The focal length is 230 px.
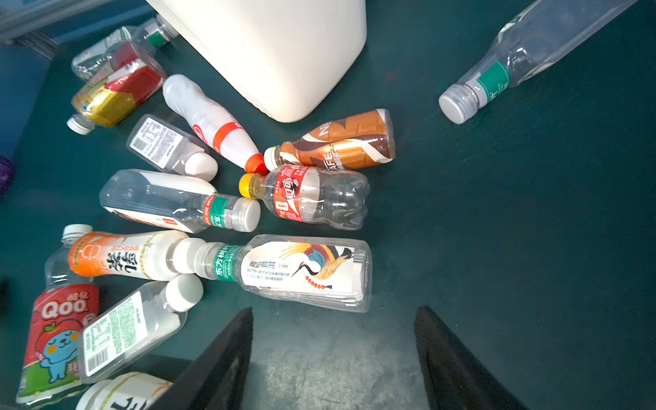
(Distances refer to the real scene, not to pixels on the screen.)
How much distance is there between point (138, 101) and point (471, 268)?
0.593 m

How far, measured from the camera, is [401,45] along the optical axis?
1.093ft

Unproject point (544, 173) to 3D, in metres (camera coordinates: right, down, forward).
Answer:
(0.229, -0.017, 0.244)

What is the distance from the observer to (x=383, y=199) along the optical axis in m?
0.281

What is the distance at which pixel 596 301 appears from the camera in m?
0.206

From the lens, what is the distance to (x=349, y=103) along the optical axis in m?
0.329

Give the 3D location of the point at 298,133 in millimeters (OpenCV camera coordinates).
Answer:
(-45, -80, 338)

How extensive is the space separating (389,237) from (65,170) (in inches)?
24.67

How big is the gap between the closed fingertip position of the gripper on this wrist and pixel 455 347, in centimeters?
4.7

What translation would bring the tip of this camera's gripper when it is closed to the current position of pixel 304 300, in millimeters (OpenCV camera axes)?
(-23, 46, 122)

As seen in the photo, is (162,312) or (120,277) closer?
(162,312)

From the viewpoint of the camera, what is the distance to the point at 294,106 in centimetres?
30.5

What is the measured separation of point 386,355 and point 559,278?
0.589 ft

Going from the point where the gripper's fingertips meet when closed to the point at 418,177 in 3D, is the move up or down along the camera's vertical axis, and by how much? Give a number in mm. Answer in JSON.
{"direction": "up", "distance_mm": 66}

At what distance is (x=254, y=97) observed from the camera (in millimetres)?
293

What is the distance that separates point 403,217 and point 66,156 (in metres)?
0.659

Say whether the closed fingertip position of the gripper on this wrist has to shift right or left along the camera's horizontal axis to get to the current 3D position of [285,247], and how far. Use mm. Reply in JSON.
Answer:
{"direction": "left", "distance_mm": 44}

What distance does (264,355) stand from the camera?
0.267 metres

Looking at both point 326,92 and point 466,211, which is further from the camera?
point 326,92

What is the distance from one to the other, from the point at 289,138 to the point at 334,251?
18.7 cm

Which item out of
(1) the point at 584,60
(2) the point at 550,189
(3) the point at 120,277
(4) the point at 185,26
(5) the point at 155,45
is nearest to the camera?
(4) the point at 185,26

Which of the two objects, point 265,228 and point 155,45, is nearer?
point 265,228

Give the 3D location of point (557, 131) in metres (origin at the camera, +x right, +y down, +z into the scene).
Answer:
(0.251, -0.061, 0.252)

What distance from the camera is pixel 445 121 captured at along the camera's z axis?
287 mm

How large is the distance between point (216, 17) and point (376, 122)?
162 millimetres

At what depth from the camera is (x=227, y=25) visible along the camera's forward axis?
0.621ft

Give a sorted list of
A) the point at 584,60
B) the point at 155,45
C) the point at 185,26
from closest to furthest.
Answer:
1. the point at 185,26
2. the point at 584,60
3. the point at 155,45
